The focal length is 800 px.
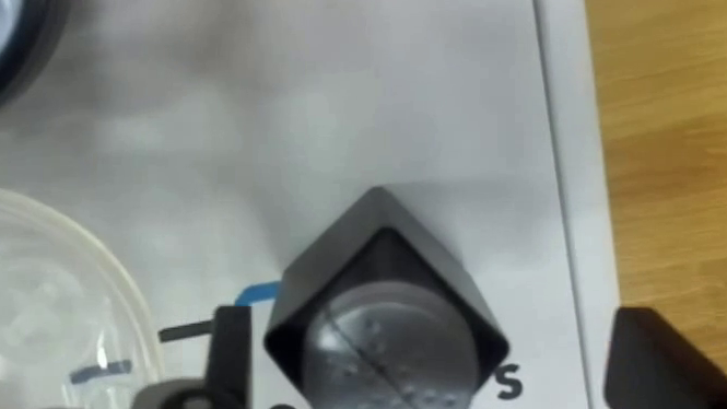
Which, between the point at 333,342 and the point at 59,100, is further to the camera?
the point at 59,100

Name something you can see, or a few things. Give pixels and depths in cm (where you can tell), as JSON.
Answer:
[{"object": "clear lid", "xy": [3, 289]}, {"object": "salt cellar", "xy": [389, 365], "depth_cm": 13.9}]

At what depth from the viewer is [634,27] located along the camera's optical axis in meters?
0.298

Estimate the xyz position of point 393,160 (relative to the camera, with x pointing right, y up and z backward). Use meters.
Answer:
(0.007, 0.011, -0.197)

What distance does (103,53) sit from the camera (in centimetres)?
18.7

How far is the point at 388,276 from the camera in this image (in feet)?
0.462

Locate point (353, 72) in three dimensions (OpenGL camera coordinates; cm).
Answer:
(-0.3, 3.1, -19.2)

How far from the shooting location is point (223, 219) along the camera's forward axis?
0.195 metres

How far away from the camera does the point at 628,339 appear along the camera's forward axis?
0.159 meters

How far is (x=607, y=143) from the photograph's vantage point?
0.305 metres

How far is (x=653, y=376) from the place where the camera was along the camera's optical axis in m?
0.148

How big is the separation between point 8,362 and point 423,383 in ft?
0.378

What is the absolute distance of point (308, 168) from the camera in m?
0.195

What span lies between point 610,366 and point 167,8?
0.126 metres

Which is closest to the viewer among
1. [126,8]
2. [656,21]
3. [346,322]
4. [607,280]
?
[346,322]

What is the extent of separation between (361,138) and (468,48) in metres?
0.032

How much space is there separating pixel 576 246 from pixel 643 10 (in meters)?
0.128

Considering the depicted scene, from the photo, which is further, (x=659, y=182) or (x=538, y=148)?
(x=659, y=182)
